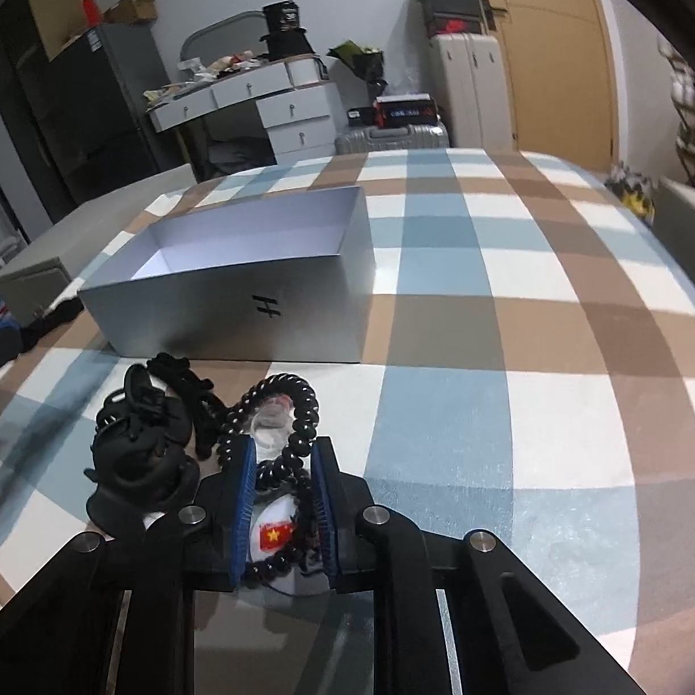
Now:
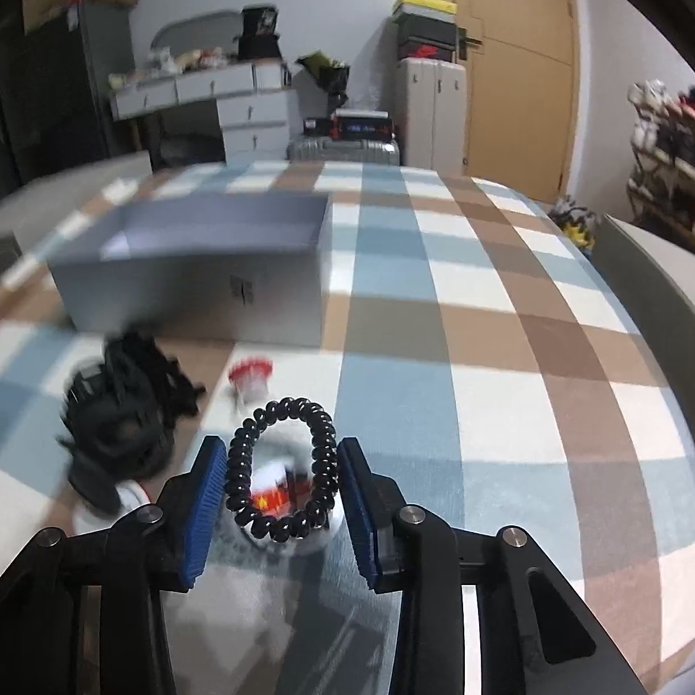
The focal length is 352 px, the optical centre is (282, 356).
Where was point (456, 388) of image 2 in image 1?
[512, 401]
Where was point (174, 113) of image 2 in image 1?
[216, 119]
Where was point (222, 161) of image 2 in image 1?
[272, 162]
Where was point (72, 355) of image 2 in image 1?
[112, 381]
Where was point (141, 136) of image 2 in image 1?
[188, 146]
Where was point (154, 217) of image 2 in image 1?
[188, 232]
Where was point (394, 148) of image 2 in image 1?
[442, 130]
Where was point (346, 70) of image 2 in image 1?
[379, 55]
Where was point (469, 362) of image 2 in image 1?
[527, 367]
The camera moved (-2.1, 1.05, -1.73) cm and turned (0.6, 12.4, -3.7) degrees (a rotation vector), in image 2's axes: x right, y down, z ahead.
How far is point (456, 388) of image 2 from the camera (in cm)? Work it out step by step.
Match in image 1: (512, 401)
Lens distortion: too large to triangulate
Depth by eye ≈ 17.4 cm
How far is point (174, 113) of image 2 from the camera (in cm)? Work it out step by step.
Match in image 1: (216, 119)
Lens distortion: too large to triangulate
Depth by eye ≈ 172.3 cm
